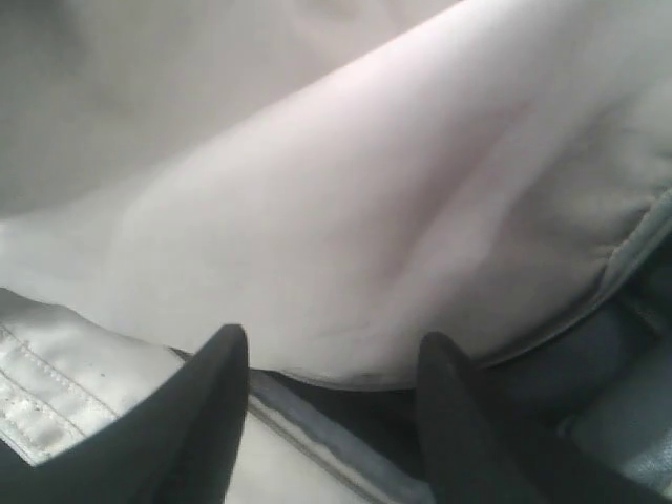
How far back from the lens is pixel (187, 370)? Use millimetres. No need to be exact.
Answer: 92 millimetres
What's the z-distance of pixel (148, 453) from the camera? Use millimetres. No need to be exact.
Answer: 68 millimetres
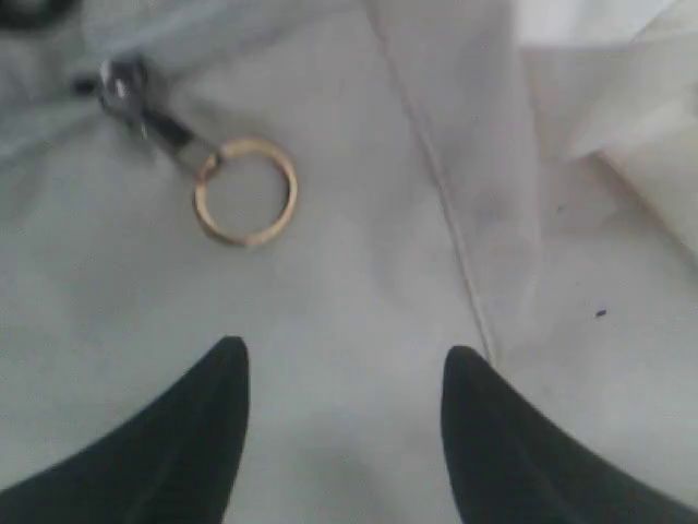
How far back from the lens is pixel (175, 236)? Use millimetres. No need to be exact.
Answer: 174 millimetres
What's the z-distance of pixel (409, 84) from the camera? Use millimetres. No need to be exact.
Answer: 173 millimetres
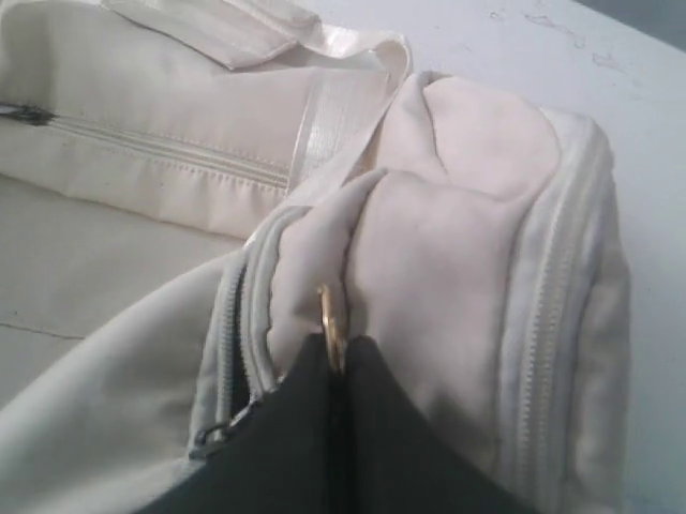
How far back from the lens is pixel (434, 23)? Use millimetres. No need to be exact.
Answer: 355 millimetres
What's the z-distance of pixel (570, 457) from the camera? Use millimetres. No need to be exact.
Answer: 112 millimetres
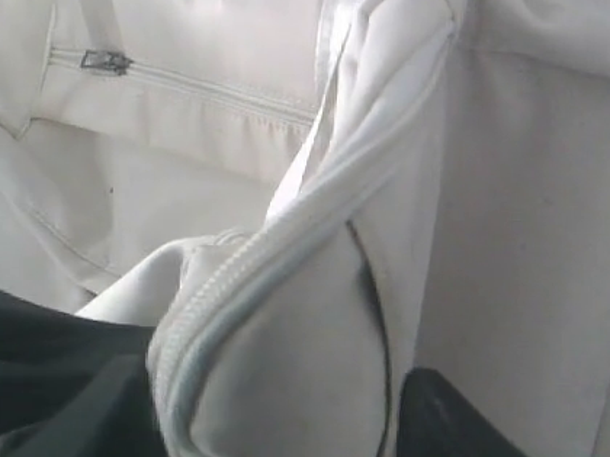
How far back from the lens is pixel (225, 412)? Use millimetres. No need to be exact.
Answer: 100 millimetres
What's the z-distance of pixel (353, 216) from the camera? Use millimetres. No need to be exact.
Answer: 114 millimetres
